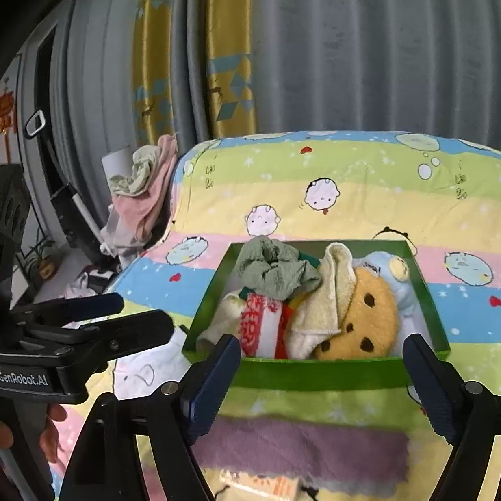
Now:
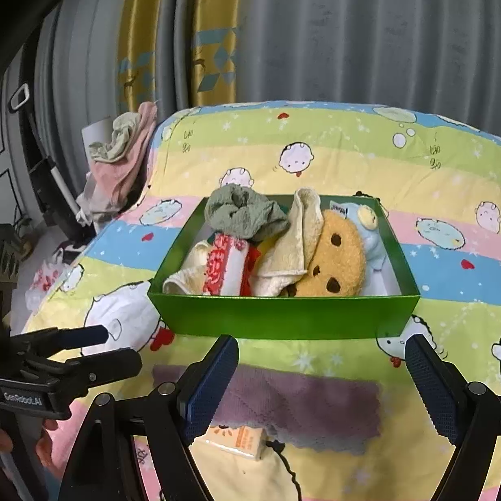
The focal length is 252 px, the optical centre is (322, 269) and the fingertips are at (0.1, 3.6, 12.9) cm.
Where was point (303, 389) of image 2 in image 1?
[336, 440]
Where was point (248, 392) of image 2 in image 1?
[286, 445]
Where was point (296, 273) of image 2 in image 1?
[330, 333]
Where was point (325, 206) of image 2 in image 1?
[357, 262]
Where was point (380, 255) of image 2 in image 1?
[411, 303]
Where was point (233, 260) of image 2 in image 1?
[267, 322]
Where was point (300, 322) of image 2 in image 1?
[335, 380]
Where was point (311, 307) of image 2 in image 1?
[346, 368]
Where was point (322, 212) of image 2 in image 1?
[355, 270]
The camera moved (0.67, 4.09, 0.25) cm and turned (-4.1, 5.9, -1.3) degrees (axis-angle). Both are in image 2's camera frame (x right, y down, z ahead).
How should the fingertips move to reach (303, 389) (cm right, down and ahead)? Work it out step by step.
Match in image 1: (336, 440)
Lens distortion: too large to triangulate
Depth ≈ 20.9 cm
Right of the camera ≈ -1.8 cm
Down from the camera ≈ 10.9 cm
Offset = (right, down, depth) - fingertips = (-1.8, 10.9, 20.9) - (0.1, 3.6, 12.9) = (-1.9, 7.3, 8.0) cm
Between the fingers? no
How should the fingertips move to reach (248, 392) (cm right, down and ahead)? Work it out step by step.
Match in image 1: (286, 445)
Lens distortion: too large to triangulate
Depth ≈ 18.5 cm
Right of the camera ≈ -6.1 cm
Down from the camera ≈ 10.2 cm
Offset = (right, down, depth) - fingertips = (-6.1, 10.2, 18.5) - (0.1, 3.6, 12.9) = (-6.2, 6.6, 5.6) cm
Between the fingers? no
